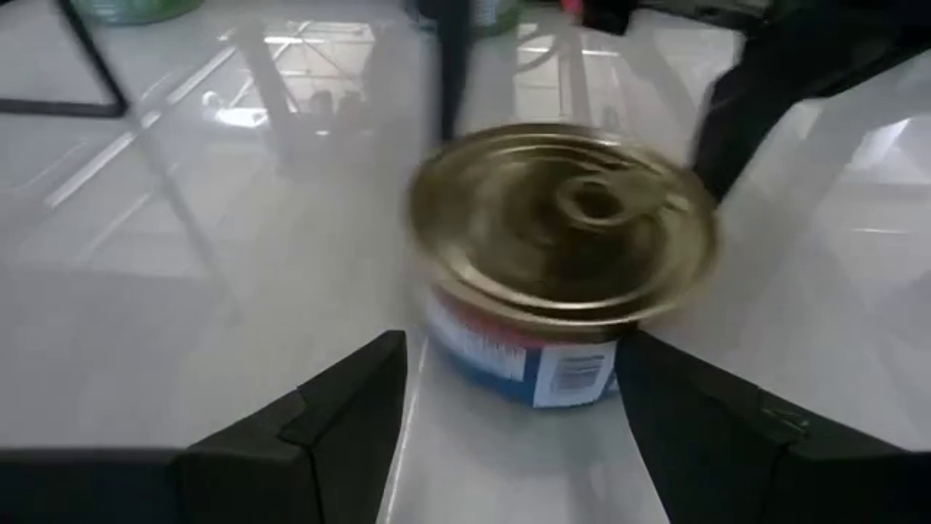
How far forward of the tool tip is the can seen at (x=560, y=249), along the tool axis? About 15 mm
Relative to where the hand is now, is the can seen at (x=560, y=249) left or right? Right
